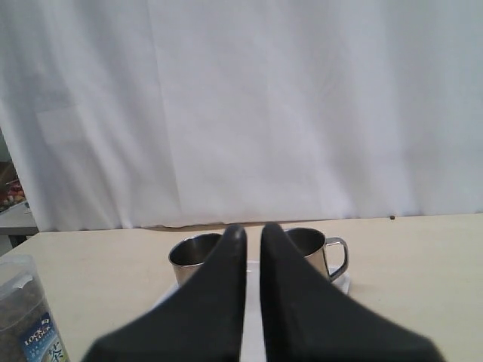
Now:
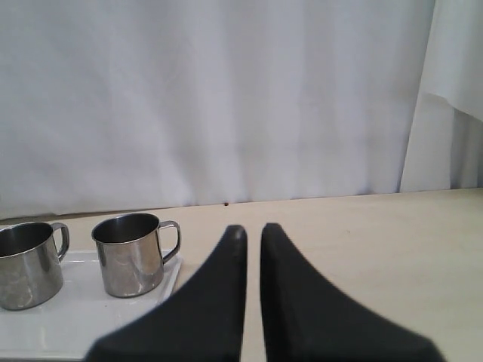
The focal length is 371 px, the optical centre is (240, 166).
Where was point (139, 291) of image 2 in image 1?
hidden
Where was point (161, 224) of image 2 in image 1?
[327, 240]
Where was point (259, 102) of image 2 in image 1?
[430, 103]
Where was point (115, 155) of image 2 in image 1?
[274, 168]
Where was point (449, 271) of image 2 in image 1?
out of view
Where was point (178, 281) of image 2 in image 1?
hidden
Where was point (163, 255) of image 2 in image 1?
[330, 272]
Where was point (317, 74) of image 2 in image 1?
out of view
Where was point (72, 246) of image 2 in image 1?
hidden
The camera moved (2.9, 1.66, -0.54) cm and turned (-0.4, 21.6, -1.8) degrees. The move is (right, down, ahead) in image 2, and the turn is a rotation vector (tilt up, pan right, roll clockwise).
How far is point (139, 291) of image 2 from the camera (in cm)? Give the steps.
Match in image 1: hidden, so can't triangulate
Depth: about 47.3 cm
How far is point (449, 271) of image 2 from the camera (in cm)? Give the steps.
Match in image 1: out of view, so can't triangulate
Depth: about 49.0 cm
